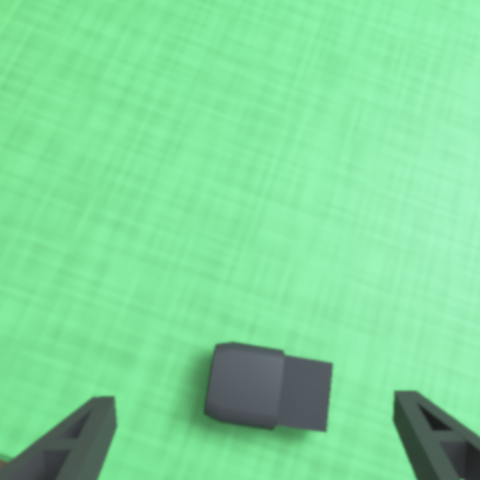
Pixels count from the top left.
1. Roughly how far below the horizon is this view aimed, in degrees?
71°.
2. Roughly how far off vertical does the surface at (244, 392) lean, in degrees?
90°.
